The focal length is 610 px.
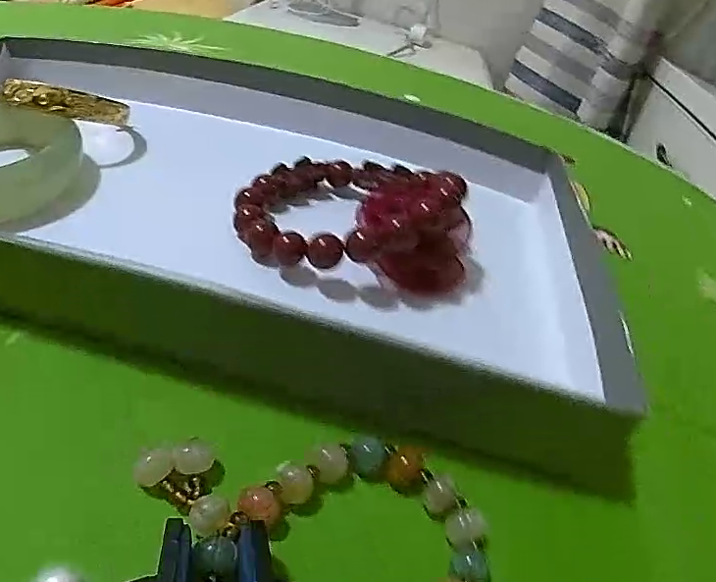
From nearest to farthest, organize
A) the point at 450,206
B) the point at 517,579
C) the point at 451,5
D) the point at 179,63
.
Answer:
the point at 517,579 → the point at 450,206 → the point at 179,63 → the point at 451,5

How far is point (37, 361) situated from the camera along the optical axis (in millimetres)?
148

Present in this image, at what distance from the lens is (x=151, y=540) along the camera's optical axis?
0.119 metres

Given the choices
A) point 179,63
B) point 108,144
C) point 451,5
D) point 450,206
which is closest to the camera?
point 450,206

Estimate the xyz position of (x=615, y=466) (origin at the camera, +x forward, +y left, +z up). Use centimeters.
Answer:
(17.8, -8.5, -5.1)

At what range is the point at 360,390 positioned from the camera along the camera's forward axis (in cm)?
15.4

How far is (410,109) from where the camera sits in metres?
0.283

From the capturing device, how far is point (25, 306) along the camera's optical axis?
15.4 cm

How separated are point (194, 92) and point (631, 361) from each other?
23.1 cm

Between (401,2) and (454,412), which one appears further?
(401,2)

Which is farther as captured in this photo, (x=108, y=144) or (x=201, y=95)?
(x=201, y=95)

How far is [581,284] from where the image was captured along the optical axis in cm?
21.9

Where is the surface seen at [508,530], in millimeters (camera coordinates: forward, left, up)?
(148, -42, -60)

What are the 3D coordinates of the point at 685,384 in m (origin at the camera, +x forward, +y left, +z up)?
(0.225, -0.139, -0.031)

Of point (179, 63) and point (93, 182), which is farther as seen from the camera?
point (179, 63)

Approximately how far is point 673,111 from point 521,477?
29.88 inches

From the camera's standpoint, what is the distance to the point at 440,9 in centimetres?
129.8

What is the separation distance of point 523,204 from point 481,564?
0.658 feet

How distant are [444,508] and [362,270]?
0.305 ft

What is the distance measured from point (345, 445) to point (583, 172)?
29.3cm

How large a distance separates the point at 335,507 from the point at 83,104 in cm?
18.1

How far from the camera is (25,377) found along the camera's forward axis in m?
0.143

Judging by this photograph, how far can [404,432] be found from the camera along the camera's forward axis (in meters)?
0.162
